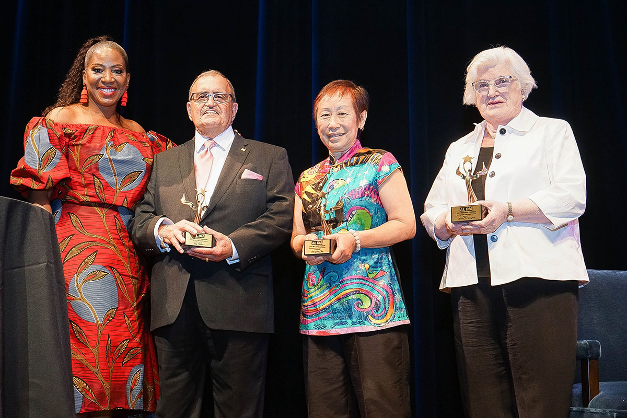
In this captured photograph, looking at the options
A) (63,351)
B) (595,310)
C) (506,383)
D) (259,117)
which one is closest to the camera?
(63,351)

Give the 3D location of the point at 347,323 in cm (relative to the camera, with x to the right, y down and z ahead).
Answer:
(12, 42, 224)

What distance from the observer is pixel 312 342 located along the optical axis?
7.60 feet

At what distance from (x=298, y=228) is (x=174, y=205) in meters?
0.51

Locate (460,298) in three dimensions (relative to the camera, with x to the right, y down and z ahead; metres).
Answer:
(0.52, 0.31, 2.16)

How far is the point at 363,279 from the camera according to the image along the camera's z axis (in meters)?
2.29

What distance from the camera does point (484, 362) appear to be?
206 cm

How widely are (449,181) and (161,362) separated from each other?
1.30 meters

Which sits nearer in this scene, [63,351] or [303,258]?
[63,351]

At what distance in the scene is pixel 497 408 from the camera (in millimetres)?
2031

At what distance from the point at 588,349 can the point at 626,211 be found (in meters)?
1.24

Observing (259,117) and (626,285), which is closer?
(626,285)

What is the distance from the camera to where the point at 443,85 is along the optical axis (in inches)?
132

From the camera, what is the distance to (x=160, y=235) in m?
2.36

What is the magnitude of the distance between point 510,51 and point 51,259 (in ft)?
5.77

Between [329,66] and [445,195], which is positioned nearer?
[445,195]

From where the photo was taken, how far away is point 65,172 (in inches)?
99.1

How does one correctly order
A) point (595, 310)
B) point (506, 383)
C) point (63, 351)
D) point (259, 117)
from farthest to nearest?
point (259, 117) > point (595, 310) > point (506, 383) > point (63, 351)

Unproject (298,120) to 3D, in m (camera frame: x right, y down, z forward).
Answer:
(-0.09, -0.49, 3.43)

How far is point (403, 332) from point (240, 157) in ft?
3.22

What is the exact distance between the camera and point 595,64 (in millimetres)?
3279

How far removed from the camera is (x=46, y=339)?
138 centimetres

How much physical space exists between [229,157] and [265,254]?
0.46 metres
